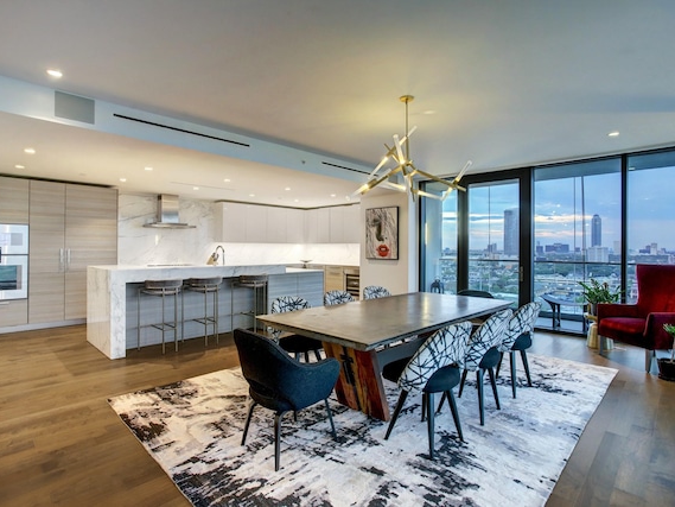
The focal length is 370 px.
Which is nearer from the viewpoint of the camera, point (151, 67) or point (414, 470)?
point (414, 470)

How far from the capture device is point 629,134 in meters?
4.33

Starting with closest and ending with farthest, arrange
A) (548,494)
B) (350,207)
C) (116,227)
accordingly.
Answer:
(548,494), (116,227), (350,207)

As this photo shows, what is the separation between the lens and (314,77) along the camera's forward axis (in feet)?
9.46

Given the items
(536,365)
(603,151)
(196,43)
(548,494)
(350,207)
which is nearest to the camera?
(548,494)

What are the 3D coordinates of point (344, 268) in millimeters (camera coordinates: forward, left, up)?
(8400, -155, -346)

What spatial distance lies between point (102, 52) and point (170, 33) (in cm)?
61

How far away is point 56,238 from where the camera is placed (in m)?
5.87

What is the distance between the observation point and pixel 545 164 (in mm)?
5683

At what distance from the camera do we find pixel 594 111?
3.60 m

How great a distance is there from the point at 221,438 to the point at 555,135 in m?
4.65

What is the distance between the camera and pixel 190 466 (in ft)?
7.40

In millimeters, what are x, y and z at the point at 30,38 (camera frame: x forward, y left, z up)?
(2363, 1970, 1376)

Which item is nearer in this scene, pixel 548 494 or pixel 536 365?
pixel 548 494

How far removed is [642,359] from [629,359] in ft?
0.52

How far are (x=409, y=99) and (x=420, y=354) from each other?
2.19 meters

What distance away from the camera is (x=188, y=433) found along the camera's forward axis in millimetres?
2647

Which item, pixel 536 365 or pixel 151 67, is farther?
pixel 536 365

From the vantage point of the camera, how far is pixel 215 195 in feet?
23.9

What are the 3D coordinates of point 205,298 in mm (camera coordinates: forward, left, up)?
(5238, 1865, -636)

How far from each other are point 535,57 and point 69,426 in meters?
4.30

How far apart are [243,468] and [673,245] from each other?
18.9ft

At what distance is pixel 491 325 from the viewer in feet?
8.90
